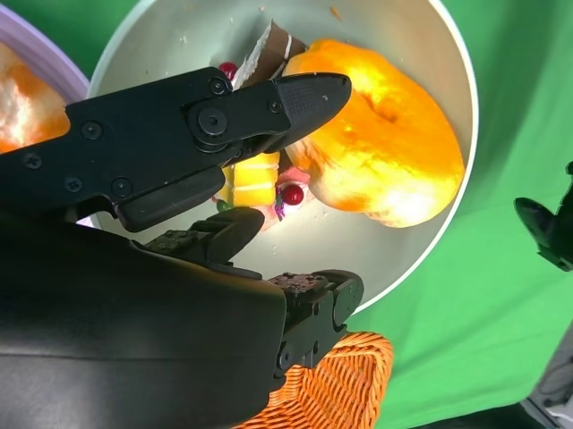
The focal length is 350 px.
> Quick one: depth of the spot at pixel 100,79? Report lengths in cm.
Roughly 13.5 cm
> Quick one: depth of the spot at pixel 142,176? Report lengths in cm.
Roughly 7.2 cm
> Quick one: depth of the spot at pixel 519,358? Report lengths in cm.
Roughly 48.2 cm
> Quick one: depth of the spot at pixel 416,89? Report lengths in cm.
Roughly 20.2 cm
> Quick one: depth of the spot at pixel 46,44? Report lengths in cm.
Roughly 17.5 cm
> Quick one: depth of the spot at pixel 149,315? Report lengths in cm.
Roughly 5.5 cm
